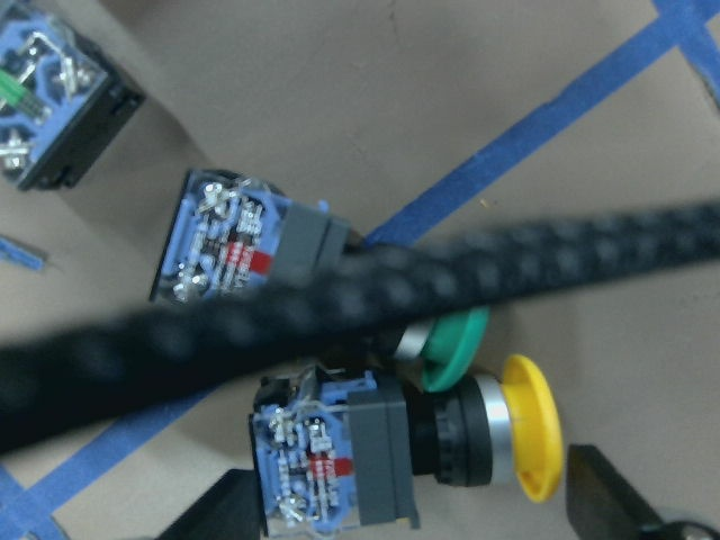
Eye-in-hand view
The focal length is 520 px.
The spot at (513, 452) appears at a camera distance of 13.4cm.
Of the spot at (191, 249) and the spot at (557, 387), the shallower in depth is the spot at (191, 249).
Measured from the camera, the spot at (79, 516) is 15.5cm away.
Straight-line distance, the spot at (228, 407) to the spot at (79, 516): 5.6cm.
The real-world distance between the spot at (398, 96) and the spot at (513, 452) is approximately 10.2cm.
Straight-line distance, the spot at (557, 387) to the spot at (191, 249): 12.0cm.
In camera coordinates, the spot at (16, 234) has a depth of 14.2cm.
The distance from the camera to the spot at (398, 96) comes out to 14.9cm.
